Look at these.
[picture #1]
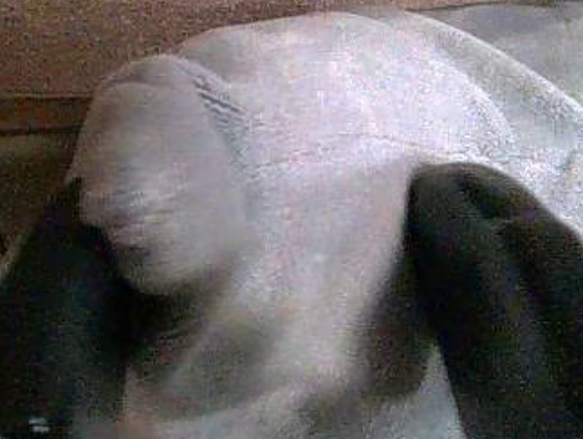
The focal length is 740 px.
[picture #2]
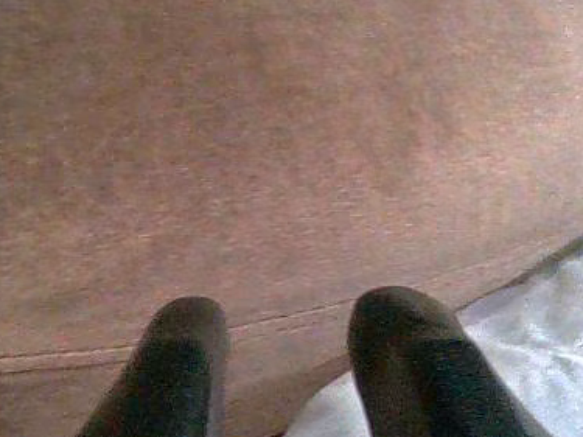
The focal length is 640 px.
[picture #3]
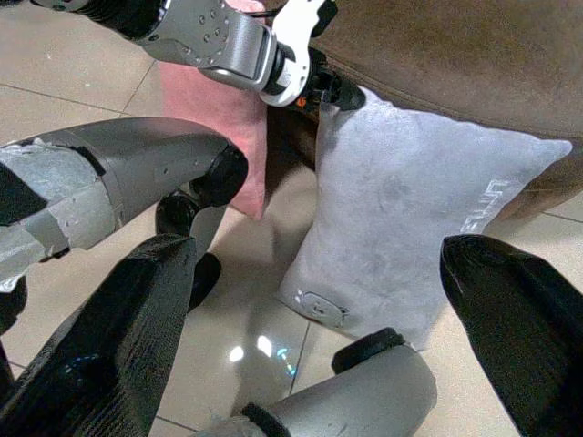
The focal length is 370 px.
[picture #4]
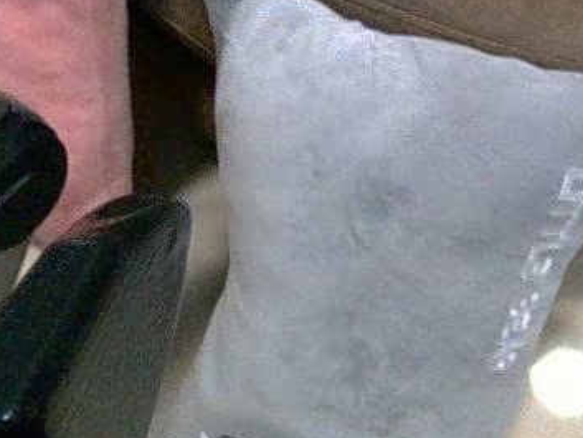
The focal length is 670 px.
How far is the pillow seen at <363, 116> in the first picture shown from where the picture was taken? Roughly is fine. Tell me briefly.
The pillow seen at <363, 116> in the first picture shown sits about 10 centimeters away.
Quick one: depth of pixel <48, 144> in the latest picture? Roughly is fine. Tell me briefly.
Its depth is about 41 centimeters.
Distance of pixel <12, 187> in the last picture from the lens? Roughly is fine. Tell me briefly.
39 centimeters, roughly.
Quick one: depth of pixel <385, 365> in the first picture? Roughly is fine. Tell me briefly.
Somewhere near 10 centimeters.
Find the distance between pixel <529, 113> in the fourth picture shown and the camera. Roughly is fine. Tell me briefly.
Pixel <529, 113> in the fourth picture shown sits about 33 centimeters away.
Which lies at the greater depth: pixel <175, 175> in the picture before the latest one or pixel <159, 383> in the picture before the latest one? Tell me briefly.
Pixel <175, 175> in the picture before the latest one is further.
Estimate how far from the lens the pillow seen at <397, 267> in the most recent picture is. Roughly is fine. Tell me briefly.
Estimated at 37 centimeters.
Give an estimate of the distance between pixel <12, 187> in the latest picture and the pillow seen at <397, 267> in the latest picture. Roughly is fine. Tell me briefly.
Looks like 22 centimeters.
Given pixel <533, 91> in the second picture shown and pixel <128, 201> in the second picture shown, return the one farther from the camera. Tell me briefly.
Pixel <533, 91> in the second picture shown, it's more distant.
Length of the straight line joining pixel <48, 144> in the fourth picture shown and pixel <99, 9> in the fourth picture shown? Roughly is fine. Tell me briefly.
About 13 centimeters.
